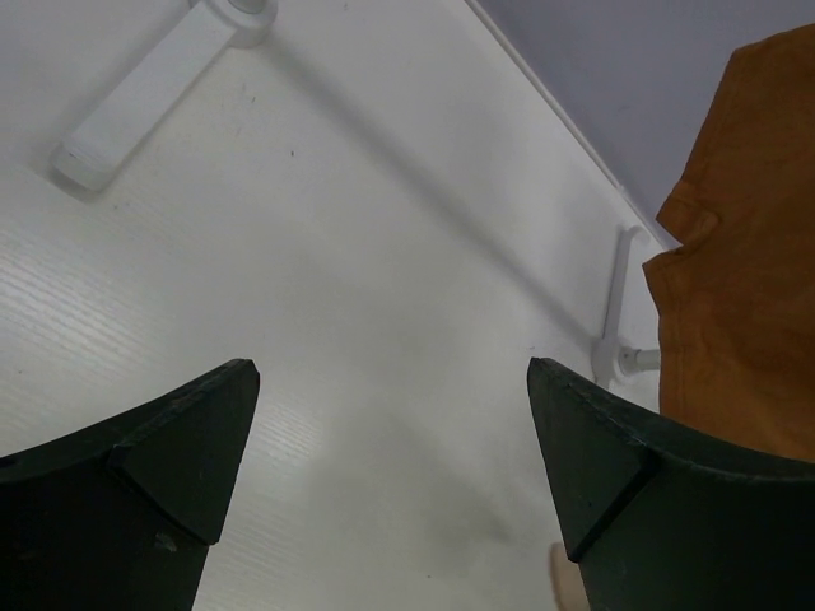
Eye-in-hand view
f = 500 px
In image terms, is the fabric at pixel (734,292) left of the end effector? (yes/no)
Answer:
No
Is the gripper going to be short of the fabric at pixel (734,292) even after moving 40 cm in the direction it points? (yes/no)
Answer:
No
